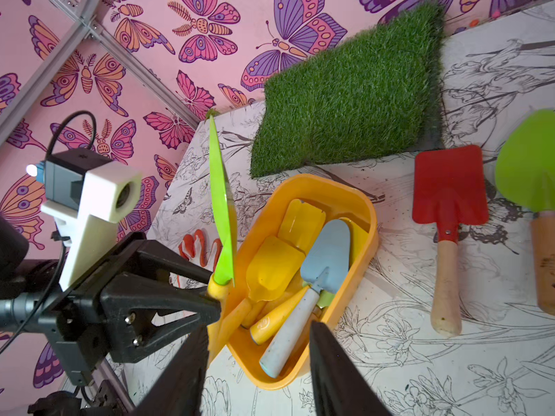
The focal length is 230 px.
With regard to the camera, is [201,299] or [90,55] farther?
[90,55]

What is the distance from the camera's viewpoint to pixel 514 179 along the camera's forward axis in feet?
0.873

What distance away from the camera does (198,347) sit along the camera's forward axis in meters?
0.080

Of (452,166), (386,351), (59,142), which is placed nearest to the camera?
(386,351)

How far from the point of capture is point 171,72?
2.304 feet

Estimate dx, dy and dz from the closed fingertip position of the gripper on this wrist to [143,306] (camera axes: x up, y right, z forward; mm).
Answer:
(-12, -82, 55)

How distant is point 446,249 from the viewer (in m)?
0.259

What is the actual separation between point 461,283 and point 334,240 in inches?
5.31

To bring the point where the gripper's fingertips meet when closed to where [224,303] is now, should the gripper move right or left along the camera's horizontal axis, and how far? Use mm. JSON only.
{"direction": "left", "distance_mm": 35}

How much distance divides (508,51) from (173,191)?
750mm

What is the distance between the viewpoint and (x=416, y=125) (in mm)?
331

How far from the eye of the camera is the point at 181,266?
7.31 inches

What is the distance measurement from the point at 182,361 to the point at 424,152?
0.349 metres

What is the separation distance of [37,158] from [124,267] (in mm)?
640

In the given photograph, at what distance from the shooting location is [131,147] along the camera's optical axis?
713mm

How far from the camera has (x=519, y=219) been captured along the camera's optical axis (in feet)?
0.845

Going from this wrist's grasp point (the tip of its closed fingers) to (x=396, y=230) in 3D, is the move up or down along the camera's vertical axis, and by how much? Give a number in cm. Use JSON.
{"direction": "up", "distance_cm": 2.3}

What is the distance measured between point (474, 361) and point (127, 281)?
0.999ft

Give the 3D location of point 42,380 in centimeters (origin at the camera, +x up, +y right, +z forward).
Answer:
(-42.2, -61.8, 57.0)

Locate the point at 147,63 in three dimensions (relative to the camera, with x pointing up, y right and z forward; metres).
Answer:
(0.422, -0.411, 0.696)

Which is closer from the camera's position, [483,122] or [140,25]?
[483,122]

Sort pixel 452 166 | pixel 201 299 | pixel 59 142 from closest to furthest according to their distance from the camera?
pixel 201 299 → pixel 452 166 → pixel 59 142

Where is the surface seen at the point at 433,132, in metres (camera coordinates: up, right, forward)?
(0.093, 0.205, 0.328)

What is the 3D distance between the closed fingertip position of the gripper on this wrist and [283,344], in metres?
0.201

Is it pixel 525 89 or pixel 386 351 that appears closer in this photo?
pixel 386 351

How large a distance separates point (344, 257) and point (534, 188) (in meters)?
0.195

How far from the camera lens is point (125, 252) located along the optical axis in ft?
0.585
